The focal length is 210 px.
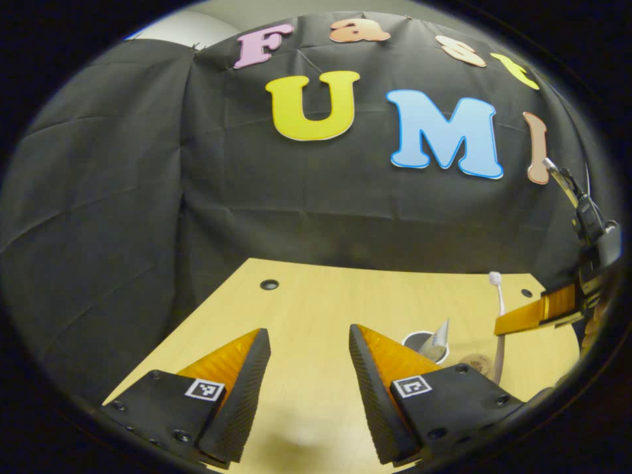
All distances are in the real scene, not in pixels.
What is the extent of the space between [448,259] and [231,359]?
809 mm

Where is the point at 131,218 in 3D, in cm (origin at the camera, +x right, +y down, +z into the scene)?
(-73.1, -8.7, 59.4)

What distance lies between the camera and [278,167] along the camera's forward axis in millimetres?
754

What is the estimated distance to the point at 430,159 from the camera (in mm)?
602

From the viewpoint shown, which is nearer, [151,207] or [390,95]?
[390,95]

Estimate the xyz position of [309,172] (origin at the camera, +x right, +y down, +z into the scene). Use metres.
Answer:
(-0.021, -0.266, 0.737)

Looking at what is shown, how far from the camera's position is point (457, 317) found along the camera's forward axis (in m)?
0.438

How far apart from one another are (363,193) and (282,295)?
469mm

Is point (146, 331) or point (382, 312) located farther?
point (146, 331)

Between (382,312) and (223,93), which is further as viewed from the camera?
(223,93)

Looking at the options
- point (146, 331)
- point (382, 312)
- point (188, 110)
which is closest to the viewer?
point (382, 312)

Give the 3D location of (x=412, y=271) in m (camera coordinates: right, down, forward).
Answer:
(0.372, 0.149, 0.741)

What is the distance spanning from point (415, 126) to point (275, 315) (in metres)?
0.805

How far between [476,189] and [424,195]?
0.208 m

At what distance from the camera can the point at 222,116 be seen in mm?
724

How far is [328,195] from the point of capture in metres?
0.748

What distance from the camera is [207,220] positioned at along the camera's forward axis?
0.893 metres

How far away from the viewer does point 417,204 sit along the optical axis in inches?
26.27

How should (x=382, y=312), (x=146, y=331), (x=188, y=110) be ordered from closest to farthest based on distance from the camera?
(x=382, y=312), (x=146, y=331), (x=188, y=110)

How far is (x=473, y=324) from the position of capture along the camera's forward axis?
1.303ft

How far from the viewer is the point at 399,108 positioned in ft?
1.876

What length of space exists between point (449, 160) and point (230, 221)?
91.6 centimetres

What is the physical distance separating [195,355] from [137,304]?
0.588 m
